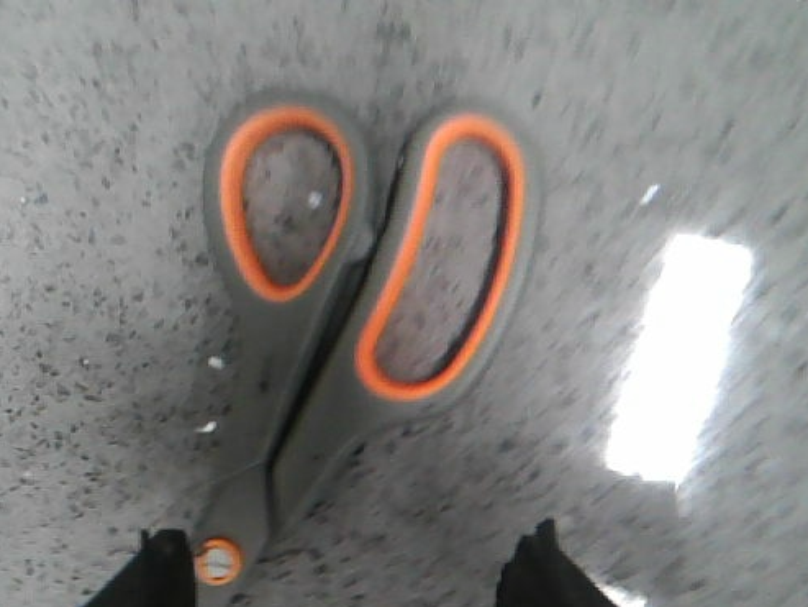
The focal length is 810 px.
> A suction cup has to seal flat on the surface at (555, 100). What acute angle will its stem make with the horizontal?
About 90°
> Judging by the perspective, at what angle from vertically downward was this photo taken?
About 6°
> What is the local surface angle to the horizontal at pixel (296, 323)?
About 7°
